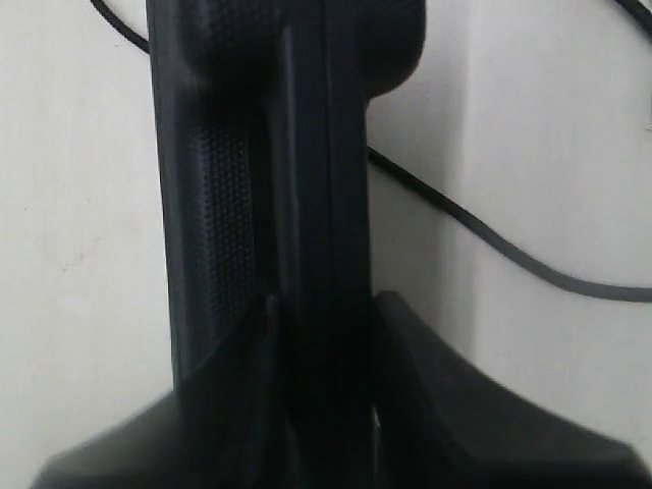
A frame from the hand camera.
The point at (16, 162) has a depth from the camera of 35.7 cm.
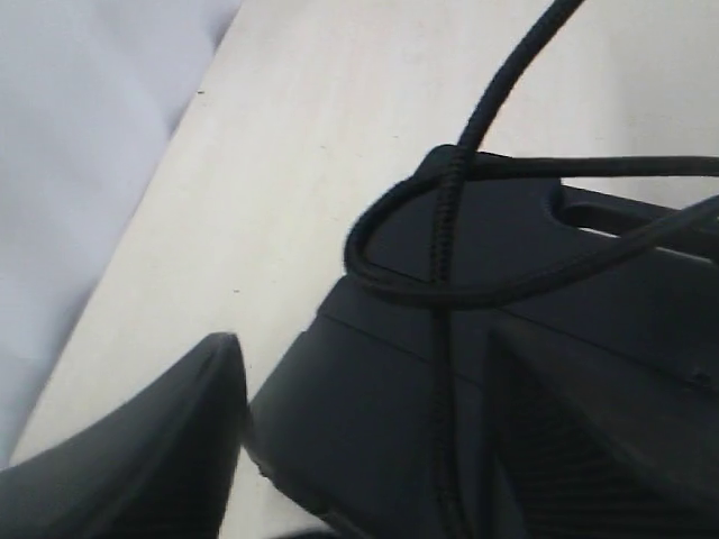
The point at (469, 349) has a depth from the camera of 24.4 cm.
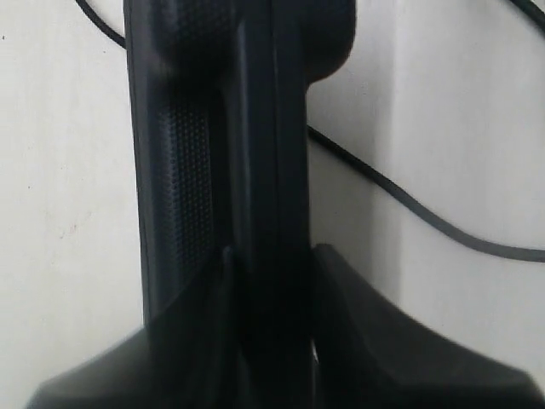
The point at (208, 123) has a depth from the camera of 13.5 cm.
